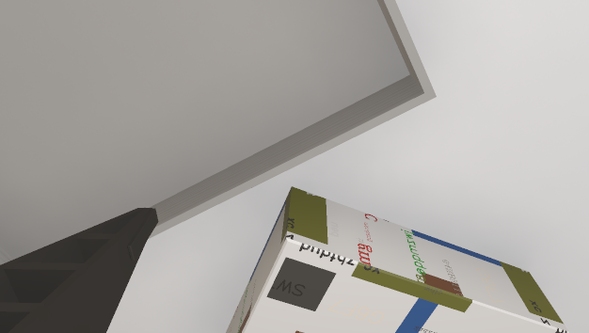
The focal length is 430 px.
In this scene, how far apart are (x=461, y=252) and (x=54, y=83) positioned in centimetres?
19.6

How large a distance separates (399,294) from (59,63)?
0.164 meters

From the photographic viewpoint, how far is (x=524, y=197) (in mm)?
199

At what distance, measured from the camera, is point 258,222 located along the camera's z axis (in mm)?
212

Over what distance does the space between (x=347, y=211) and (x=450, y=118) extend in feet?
0.205

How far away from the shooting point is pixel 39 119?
0.622 feet

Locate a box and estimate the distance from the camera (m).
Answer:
(379, 311), 0.179 m

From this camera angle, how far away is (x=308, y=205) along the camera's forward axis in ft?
0.629

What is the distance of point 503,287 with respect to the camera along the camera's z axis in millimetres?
194

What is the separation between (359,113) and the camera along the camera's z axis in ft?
0.546

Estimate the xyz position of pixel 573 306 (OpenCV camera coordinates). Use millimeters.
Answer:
(156, 78, 228)

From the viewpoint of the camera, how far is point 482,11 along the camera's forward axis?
0.163 metres

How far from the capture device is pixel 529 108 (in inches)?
7.07

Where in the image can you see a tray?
(144, 79)

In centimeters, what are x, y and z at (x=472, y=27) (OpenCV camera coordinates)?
(7.1, -5.5, 16.6)

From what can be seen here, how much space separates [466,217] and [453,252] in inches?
0.71
